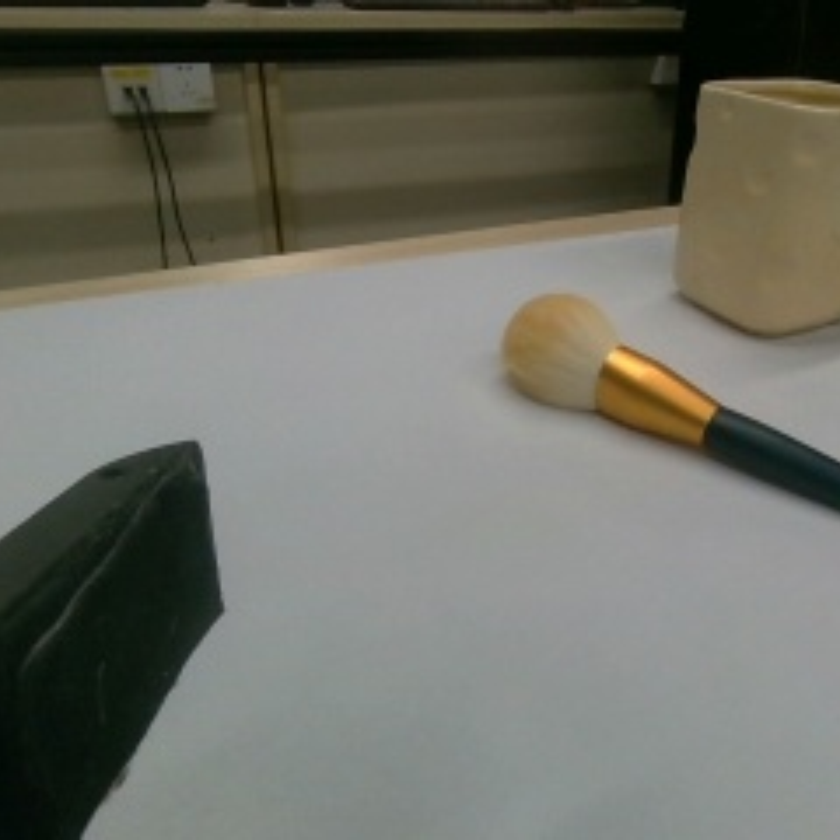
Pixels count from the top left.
If the robot must leave behind whichever item appears nearer the bottom of the photo, which of the gold ferrule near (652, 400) or the cup does it take? The cup
Would a positive result for the width of the gold ferrule minus the width of the cup indicate a calculation mistake? Yes
To guard the cup against a sideways collision with the gold ferrule, on which side of the cup should a bumper go, left or right? Left
When packing a bag, which of the gold ferrule or the cup is the bulkier item to fit in? The cup
One person says the cup is left of the gold ferrule in the camera view; another says right. Which word did the mistaken person use: right or left? Left
If this photo were flipped upside down, would the gold ferrule appear above the cup? Yes
